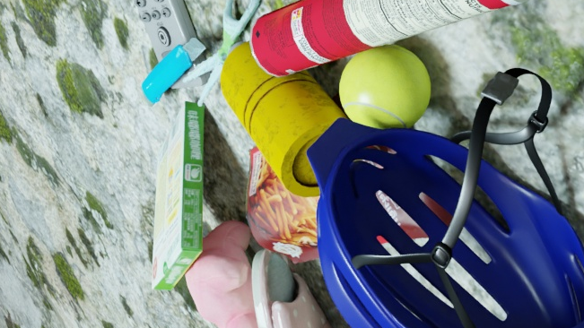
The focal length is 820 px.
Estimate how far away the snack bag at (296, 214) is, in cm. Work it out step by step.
Opposite edges: (249, 162), (425, 238)
Real size parallel to the image plane: about 16.6 cm
Size in pixels = sqrt((425 - 249)^2 + (238 - 162)^2) = 192 px
Depth = focal length * real size / size in pixels = 820 * 16.6 / 192 = 70.9 cm
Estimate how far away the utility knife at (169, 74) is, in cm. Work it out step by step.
Opposite edges: (199, 40), (145, 96)
Real size parallel to the image plane: about 8.0 cm
Size in pixels = sqrt((199 - 145)^2 + (96 - 40)^2) = 78 px
Depth = focal length * real size / size in pixels = 820 * 8.0 / 78 = 84.1 cm
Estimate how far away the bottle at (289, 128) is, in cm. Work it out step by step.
Opposite edges: (223, 64), (319, 192)
Real size parallel to the image plane: about 13.0 cm
Size in pixels = sqrt((319 - 223)^2 + (192 - 64)^2) = 160 px
Depth = focal length * real size / size in pixels = 820 * 13.0 / 160 = 66.6 cm
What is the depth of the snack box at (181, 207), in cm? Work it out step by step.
Opposite edges: (179, 112), (179, 281)
Real size parallel to the image plane: about 18.3 cm
Size in pixels = 281 - 112 = 169 px
Depth = focal length * real size / size in pixels = 820 * 18.3 / 169 = 88.8 cm
